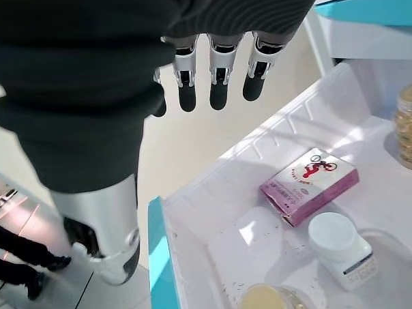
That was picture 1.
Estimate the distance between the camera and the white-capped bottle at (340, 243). It's roughly 17.4 cm from the lens.
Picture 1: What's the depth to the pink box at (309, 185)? It's roughly 28.1 cm from the lens.
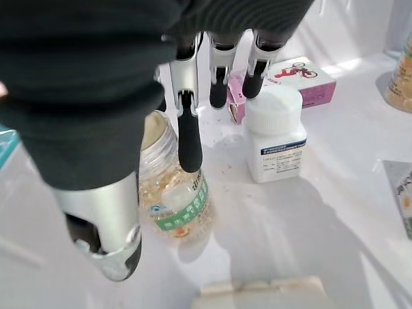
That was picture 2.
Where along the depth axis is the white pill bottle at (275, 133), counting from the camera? I'd estimate 13.9 cm.
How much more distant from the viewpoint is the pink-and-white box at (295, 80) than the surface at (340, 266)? Approximately 10.7 cm.
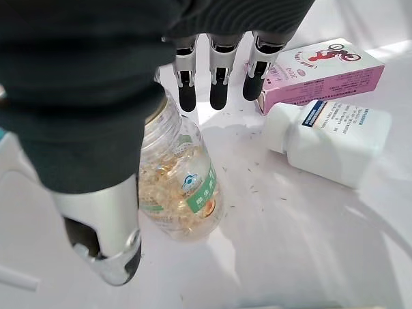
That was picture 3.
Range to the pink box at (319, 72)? The camera is 19.2 cm from the pink box at (319, 72).
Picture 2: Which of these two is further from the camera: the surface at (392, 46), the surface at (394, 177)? The surface at (392, 46), I'd say.
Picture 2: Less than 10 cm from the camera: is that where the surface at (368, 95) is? no
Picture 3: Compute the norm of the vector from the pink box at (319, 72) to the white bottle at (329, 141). About 10.2 cm.
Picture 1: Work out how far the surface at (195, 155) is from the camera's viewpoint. Its depth is about 60.2 cm.
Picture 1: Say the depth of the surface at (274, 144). That's 31.2 cm.
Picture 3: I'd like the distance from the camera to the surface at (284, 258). I'd say 11.7 cm.
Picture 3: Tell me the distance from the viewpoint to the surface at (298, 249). The camera is 11.9 cm from the surface at (298, 249).
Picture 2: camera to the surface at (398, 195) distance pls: It's about 14.2 cm away.
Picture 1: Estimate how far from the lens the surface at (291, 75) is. Approximately 56.3 cm.
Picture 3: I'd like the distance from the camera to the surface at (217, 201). It's roughly 12.9 cm from the lens.
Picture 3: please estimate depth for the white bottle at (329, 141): 12.3 cm from the camera.
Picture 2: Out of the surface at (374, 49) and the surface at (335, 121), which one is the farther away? The surface at (374, 49) is more distant.
